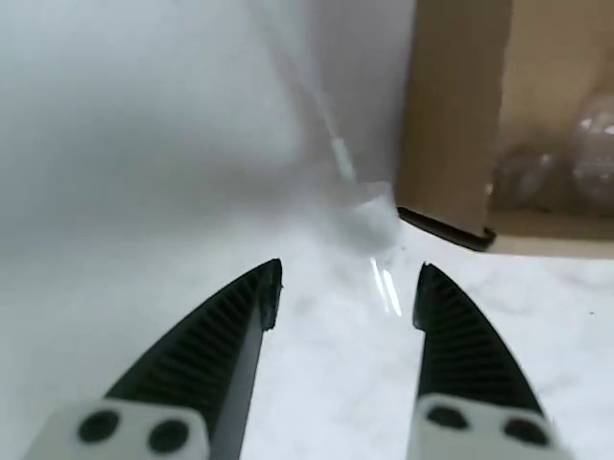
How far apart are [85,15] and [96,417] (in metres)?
0.115

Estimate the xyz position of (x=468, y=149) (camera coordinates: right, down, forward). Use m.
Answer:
(0.043, -0.019, 0.112)

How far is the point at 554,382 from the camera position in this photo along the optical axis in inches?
7.43

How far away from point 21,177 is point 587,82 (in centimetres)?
20.5

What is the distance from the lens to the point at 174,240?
0.476 feet

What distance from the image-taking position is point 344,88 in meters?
0.151

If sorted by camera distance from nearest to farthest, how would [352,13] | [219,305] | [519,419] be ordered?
[519,419]
[219,305]
[352,13]

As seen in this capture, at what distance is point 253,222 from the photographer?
0.492 feet

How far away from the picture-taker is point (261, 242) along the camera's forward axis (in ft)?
0.498

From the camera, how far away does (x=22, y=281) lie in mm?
138

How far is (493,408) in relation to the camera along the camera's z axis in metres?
0.078

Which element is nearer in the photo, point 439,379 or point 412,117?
point 439,379

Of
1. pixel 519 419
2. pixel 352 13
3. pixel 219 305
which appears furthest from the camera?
pixel 352 13

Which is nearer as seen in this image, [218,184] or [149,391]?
[149,391]

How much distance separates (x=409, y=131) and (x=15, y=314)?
14.2 cm

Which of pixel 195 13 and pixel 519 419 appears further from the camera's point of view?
pixel 195 13

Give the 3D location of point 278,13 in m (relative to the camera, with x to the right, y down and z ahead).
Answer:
(-0.008, -0.069, 0.143)

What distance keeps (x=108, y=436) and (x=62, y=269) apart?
8.5 centimetres

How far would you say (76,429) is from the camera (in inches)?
2.82

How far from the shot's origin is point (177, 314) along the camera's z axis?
150 millimetres

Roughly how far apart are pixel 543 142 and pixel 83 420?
174mm

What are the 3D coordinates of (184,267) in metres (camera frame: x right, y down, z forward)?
(-0.040, 0.015, 0.147)
